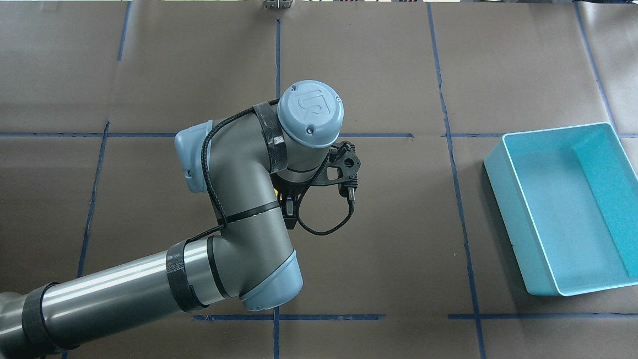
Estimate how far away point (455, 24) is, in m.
1.018
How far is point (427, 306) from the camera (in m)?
0.766
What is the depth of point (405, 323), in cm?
75.6
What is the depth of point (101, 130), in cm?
89.9
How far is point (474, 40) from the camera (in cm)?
99.5
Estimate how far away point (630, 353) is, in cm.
73.9
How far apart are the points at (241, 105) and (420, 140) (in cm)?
43.2
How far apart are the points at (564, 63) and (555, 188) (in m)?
0.358
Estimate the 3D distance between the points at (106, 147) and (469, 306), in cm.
85.4
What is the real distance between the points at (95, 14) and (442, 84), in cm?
91.9
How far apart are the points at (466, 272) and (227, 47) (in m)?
0.769
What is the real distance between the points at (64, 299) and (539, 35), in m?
1.190
